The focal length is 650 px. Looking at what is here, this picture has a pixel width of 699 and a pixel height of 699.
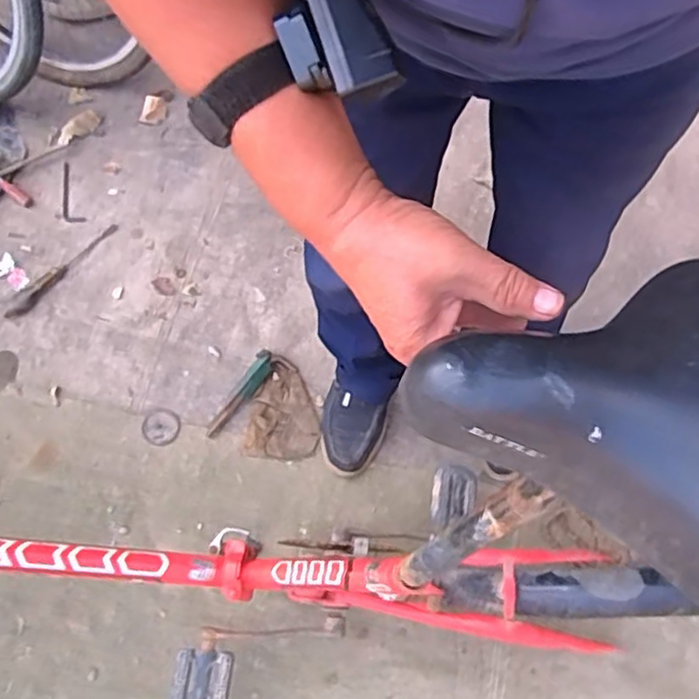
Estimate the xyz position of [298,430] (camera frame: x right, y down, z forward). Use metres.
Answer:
(-0.081, 0.132, 1.064)

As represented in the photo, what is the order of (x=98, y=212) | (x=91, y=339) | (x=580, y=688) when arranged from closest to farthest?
(x=580, y=688)
(x=91, y=339)
(x=98, y=212)

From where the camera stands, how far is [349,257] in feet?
1.10

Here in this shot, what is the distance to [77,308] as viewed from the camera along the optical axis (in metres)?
1.14

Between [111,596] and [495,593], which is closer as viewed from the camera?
[495,593]

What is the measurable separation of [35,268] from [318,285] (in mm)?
731

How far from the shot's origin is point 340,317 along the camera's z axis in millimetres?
812

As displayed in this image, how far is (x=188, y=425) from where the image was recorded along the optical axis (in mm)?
1077

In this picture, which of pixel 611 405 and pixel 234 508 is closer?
pixel 611 405

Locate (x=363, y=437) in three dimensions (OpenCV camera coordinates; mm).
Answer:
(22, 137, 1024)

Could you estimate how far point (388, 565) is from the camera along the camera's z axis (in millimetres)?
654

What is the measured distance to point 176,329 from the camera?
3.735ft

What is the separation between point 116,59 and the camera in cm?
127.5

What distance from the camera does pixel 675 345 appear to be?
1.001 ft

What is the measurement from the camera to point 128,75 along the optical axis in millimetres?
1306

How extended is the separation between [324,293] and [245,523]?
42.4cm

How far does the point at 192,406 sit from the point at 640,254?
85.6 cm

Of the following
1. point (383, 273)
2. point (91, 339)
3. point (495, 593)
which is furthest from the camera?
point (91, 339)

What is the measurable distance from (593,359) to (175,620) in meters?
0.84

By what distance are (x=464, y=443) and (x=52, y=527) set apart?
89.2 centimetres

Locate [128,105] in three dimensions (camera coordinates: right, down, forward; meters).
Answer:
(-0.430, -0.478, 1.311)

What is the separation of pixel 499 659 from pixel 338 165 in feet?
2.76

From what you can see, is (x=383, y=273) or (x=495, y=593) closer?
(x=383, y=273)
